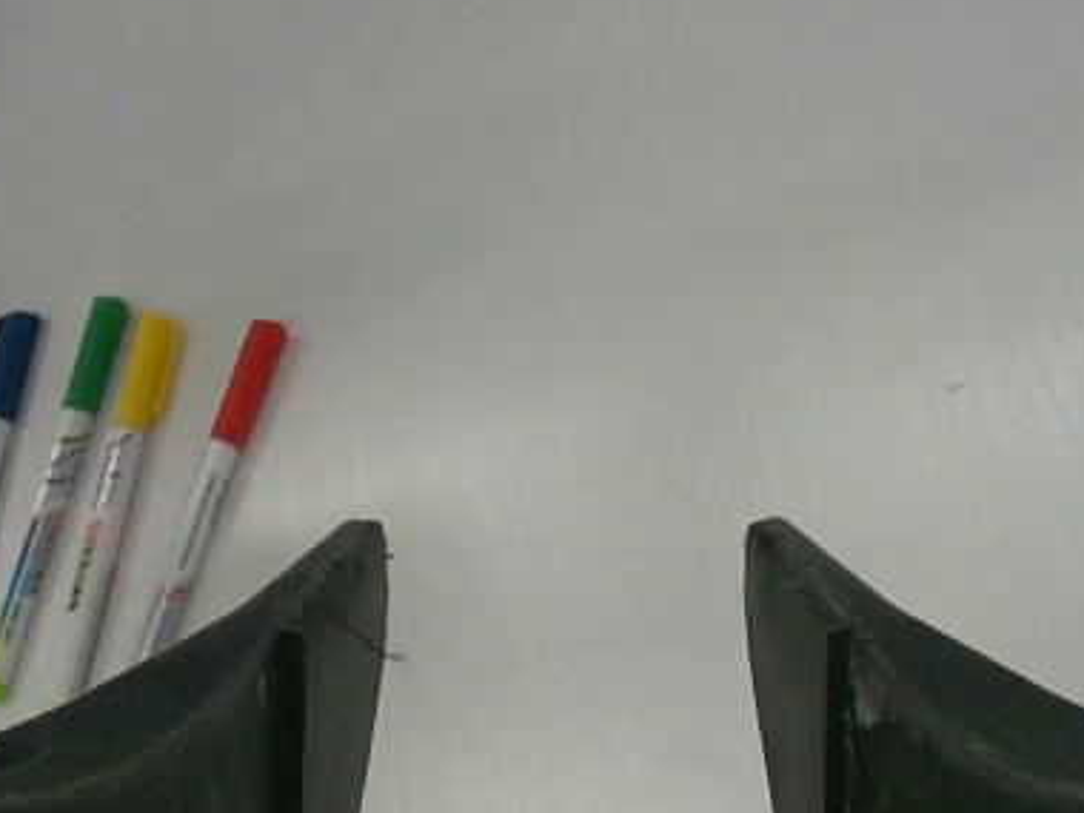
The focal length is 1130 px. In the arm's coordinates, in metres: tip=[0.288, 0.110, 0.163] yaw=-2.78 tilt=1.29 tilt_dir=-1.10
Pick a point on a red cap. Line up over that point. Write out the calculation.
Red cap: at (258, 355)
Where the gripper would land: (795, 692)
Error right in the picture ≈ -0.160 m
Error up in the picture ≈ 0.114 m
Picture right, in the arm's axes = (cos(yaw), sin(yaw)) = (cos(-2.78), sin(-2.78)) = (-0.935, -0.354)
Picture up, in the arm's axes = (-sin(yaw), cos(yaw)) = (0.354, -0.935)
Move = error right × picture right + error up × picture up = -0.160 × (-0.935, -0.354) + 0.114 × (0.354, -0.935) = (0.190, -0.050) m
Goal = tip + move = (0.288, 0.110) + (0.190, -0.050) = (0.478, 0.060) m
Distance to move = √(0.190² + (-0.050)²) = 0.196 m
Lined up to begin with (within 0.02 m)? 0.196 ≥ 0.02, so no
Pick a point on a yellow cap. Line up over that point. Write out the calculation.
Yellow cap: at (158, 332)
Where the gripper would land: (795, 692)
Error right in the picture ≈ -0.201 m
Error up in the picture ≈ 0.130 m
Picture right, in the arm's axes = (cos(yaw), sin(yaw)) = (cos(-2.78), sin(-2.78)) = (-0.935, -0.354)
Picture up, in the arm's axes = (-sin(yaw), cos(yaw)) = (0.354, -0.935)
Move = error right × picture right + error up × picture up = -0.201 × (-0.935, -0.354) + 0.130 × (0.354, -0.935) = (0.234, -0.050) m
Goal = tip + move = (0.288, 0.110) + (0.234, -0.050) = (0.522, 0.060) m
Distance to move = √(0.234² + (-0.050)²) = 0.239 m
Lined up to begin with (within 0.02 m)? 0.239 ≥ 0.02, so no
